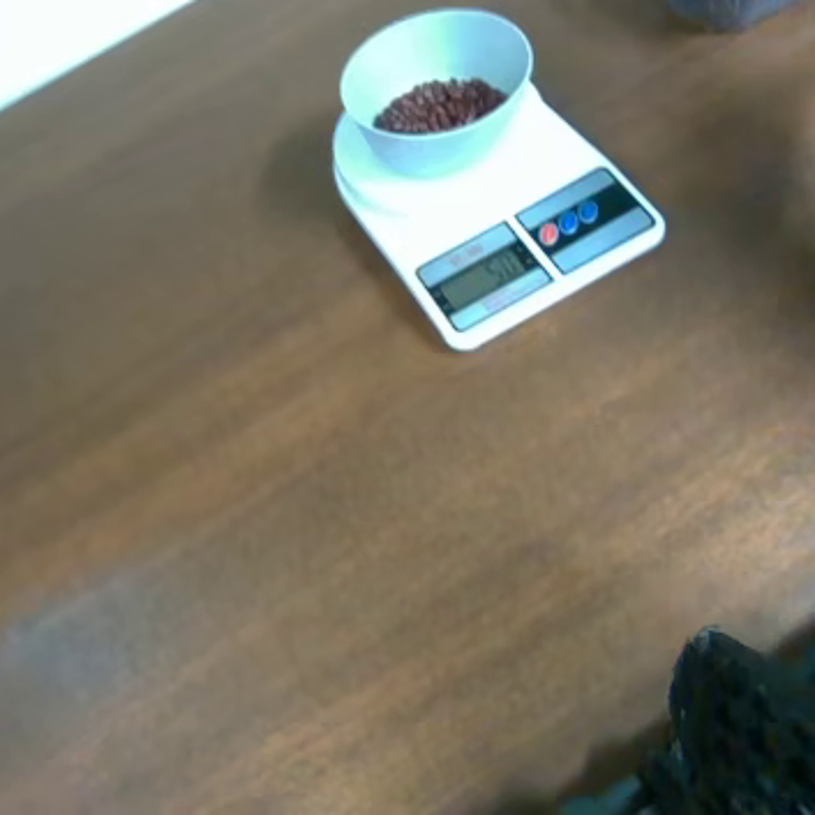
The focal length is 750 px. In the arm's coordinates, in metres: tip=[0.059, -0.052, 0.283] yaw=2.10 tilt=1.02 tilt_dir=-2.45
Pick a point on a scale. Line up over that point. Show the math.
Scale: at (497, 236)
Going straight down, the gripper lands at: (489, 801)
Gap right in the picture: about 0.036 m
Gap up in the picture: about 0.313 m
Picture right, in the arm's axes = (cos(yaw), sin(yaw)) = (cos(2.10), sin(2.10)) = (-0.505, 0.863)
Picture up, in the arm's axes = (-sin(yaw), cos(yaw)) = (-0.863, -0.505)
Move = gap right * picture right + gap up * picture up = 0.036 * (-0.505, 0.863) + 0.313 * (-0.863, -0.505) = (-0.288, -0.127) m
New position = tip + move = (0.059, -0.052) + (-0.288, -0.127) = (-0.229, -0.179) m
Length of the move = sqrt((-0.288)^2 + (-0.127)^2) = 0.315 m
Lined up to begin with (within 0.02 m)? 0.315 >= 0.02, so no
